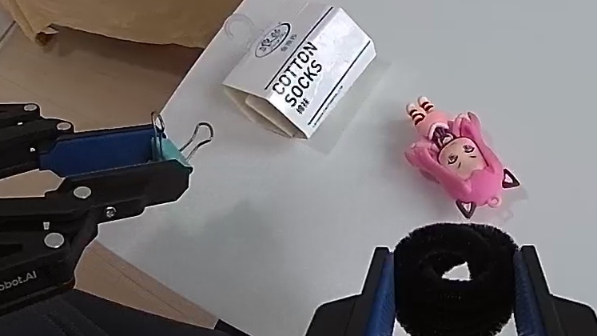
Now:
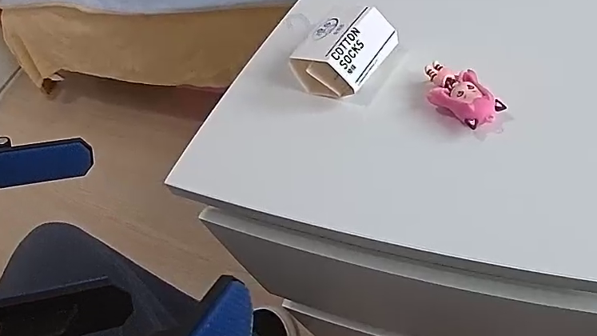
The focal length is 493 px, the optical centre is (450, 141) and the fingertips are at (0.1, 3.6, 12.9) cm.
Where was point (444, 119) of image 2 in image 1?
[431, 188]
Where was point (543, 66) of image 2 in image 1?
[578, 108]
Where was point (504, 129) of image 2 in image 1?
[514, 212]
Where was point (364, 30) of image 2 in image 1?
[323, 45]
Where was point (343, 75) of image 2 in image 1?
[289, 116]
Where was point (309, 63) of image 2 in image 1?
[247, 95]
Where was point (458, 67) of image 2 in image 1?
[454, 108]
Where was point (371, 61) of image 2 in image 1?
[331, 91]
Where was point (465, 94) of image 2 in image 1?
[459, 160]
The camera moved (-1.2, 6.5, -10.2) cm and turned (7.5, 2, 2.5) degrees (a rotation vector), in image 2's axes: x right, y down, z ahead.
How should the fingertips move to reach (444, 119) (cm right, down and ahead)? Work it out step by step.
In image 1: (431, 188)
Lens distortion: small
With the camera's turn undone = (431, 188) rotated by (-7.5, -2, -2.5) degrees = (417, 256)
Shift in y = 256 - 119 = 137 px
Pixels from centre = 256 - 141 = 115 px
Depth = (focal length · move down - pixels from centre · move ahead) / shift = (493 · 6.5 - 115 · (-10.2)) / 137 = (3204.5 - (-1173)) / 137 = 4377.5 / 137 = 32.0 cm
Right of the camera = (x - centre x) · depth / focal length = (444 - 450) · 32.0 / 493 = -0.4 cm
Down from the camera = (y - centre y) · depth / focal length = (119 - 141) · 32.0 / 493 = -1.4 cm
Offset = (right, down, depth) - fingertips = (-0.4, -1.4, 32.0) - (0.1, 3.6, 12.9) = (-0.5, -5.0, 19.1) cm
Between the fingers? no
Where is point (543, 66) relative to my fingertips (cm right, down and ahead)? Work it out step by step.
In image 1: (578, 108)
Lens distortion: small
With the camera's turn undone = (578, 108) rotated by (-7.5, -2, -2.5) degrees = (560, 167)
Shift in y = 167 - 66 = 101 px
Pixels from centre = 167 - 141 = 26 px
Depth = (focal length · move down - pixels from centre · move ahead) / shift = (493 · 6.5 - 26 · (-10.2)) / 101 = (3204.5 - (-265.2)) / 101 = 3469.7 / 101 = 34.4 cm
Right of the camera ≈ 6.6 cm
Down from the camera ≈ -5.3 cm
Offset = (right, down, depth) - fingertips = (6.6, -5.3, 34.4) - (0.1, 3.6, 12.9) = (6.5, -8.9, 21.5) cm
Between the fingers? no
